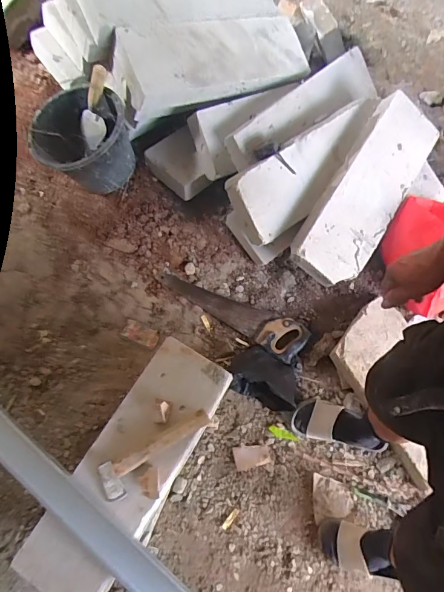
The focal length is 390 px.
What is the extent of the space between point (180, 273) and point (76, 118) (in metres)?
0.56

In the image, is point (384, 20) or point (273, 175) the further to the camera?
point (384, 20)

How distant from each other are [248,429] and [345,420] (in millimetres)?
274

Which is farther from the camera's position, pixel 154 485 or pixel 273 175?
pixel 273 175

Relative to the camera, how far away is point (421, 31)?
1605mm

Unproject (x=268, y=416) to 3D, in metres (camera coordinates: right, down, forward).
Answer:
(0.137, 0.356, 1.141)

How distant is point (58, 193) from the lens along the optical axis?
4.323 feet

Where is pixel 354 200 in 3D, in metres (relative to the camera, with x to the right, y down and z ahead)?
(0.364, -0.263, 1.061)

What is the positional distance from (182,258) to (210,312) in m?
0.20

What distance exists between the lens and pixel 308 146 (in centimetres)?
110.1

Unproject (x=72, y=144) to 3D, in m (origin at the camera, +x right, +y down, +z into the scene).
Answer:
(-0.421, -0.426, 1.093)

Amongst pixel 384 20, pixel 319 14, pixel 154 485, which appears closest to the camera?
pixel 154 485

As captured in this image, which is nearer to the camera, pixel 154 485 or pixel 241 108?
pixel 154 485

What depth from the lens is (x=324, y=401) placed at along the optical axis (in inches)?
44.69

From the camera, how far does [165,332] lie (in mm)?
1220

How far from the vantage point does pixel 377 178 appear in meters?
1.09

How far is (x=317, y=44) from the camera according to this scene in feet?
4.68

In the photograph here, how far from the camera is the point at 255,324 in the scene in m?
1.20

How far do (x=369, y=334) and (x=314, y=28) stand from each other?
3.717 feet

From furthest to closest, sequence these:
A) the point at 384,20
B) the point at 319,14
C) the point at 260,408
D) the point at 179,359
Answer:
the point at 384,20 > the point at 319,14 > the point at 260,408 > the point at 179,359

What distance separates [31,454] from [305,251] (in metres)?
0.82

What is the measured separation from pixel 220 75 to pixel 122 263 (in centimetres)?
62.7

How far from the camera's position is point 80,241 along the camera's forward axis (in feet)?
4.06
